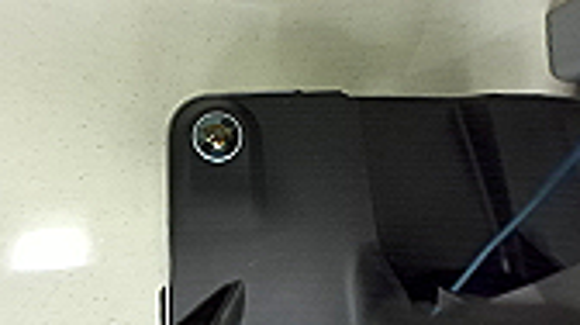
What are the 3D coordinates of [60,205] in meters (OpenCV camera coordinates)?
(-0.411, 0.078, 0.562)

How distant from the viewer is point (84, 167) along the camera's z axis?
57.5 cm

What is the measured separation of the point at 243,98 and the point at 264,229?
0.488 feet

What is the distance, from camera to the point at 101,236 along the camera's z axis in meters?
0.569

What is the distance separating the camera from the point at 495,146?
424 millimetres

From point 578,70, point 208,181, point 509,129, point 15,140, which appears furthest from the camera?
point 578,70

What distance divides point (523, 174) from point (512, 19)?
63.3cm

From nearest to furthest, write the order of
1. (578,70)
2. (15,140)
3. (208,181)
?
(208,181) → (15,140) → (578,70)

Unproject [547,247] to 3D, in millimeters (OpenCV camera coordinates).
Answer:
(329, 108, 400)

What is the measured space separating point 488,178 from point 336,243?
0.247 metres

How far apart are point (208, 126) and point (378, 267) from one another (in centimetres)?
23.4

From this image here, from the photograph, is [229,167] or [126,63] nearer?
[229,167]

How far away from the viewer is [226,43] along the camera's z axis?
0.651m

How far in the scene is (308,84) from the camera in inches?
26.84

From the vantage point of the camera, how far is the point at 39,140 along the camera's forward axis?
566 millimetres

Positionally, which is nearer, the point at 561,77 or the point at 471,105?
the point at 471,105

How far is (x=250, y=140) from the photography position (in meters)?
0.348

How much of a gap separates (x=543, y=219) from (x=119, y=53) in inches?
29.41

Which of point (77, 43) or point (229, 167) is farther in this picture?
point (77, 43)

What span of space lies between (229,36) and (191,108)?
1.237 ft

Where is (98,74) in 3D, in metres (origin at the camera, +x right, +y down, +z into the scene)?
(-0.363, -0.167, 0.595)

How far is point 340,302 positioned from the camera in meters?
0.330

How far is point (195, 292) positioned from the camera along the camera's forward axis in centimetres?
31.5
